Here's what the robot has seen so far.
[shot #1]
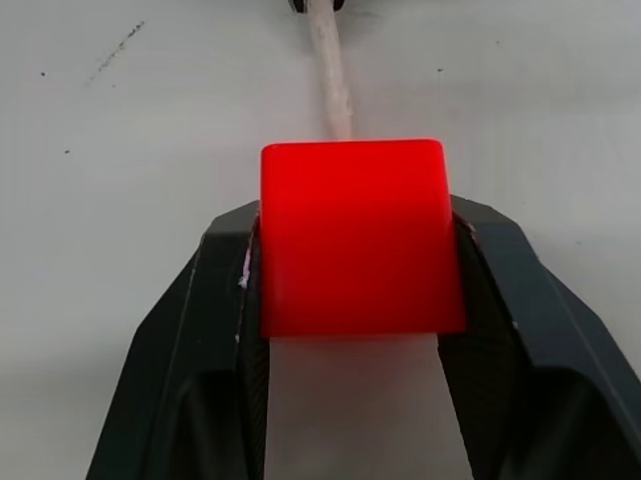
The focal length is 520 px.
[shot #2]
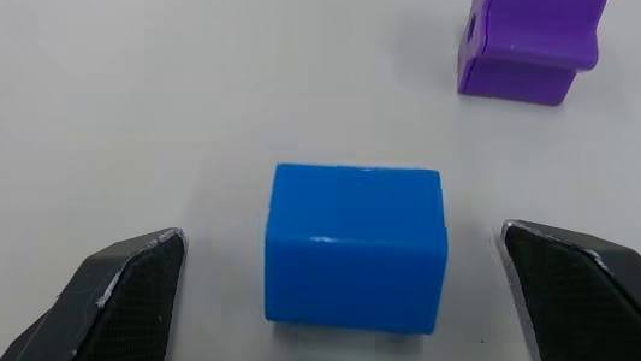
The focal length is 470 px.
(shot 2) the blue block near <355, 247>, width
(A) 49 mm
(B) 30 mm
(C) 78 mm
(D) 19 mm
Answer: (B) 30 mm
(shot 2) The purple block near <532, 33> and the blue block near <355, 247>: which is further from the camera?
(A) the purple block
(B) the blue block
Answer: (A) the purple block
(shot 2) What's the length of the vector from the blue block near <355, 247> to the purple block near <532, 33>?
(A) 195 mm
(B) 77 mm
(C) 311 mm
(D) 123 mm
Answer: (B) 77 mm
